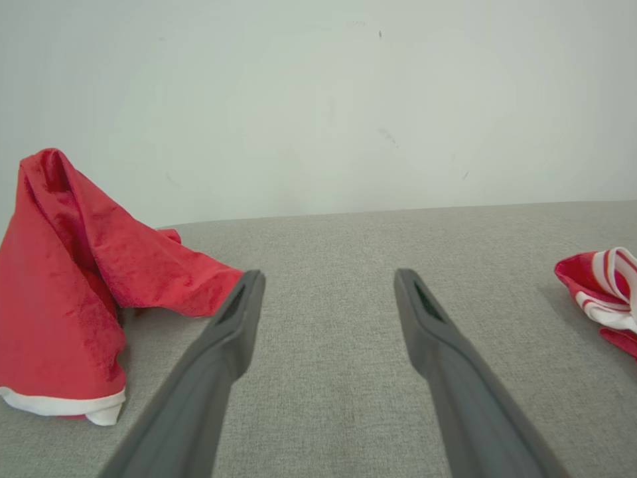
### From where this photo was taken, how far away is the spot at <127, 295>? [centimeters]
About 24.5 cm.

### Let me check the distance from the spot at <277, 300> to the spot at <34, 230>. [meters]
Roughly 0.185 m in a straight line.

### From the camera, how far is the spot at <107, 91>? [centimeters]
Roughly 58.5 cm from the viewpoint.

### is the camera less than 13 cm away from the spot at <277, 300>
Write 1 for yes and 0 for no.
0

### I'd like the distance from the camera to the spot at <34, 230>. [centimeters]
Approximately 21.1 cm.

